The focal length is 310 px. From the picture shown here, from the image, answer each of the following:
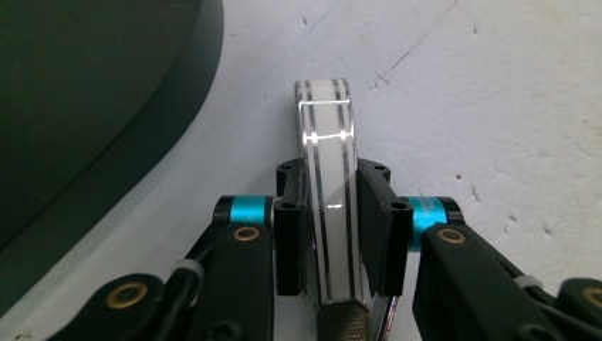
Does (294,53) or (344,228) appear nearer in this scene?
(344,228)

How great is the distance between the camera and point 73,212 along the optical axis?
8.9cm

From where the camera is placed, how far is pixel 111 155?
8.4 cm

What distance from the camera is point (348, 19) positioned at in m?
0.123

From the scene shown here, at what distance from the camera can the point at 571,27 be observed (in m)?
0.128

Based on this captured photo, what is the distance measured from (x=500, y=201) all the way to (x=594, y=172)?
40mm

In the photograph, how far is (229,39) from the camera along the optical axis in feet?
0.391

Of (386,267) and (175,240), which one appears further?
(175,240)

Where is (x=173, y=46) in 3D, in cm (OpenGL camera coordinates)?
(-4.8, 4.7, -11.6)

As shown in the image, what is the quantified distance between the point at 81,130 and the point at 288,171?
0.261 feet

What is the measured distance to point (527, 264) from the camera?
111mm

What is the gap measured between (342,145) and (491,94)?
0.248ft

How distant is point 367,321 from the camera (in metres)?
0.083

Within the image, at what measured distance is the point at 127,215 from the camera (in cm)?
10.7

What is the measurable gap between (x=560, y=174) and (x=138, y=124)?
5.88 inches

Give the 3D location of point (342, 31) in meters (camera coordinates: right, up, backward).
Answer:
(0.017, 0.055, -0.122)

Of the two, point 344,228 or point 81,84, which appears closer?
point 344,228

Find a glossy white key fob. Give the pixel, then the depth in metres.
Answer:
(327, 149), 0.088 metres
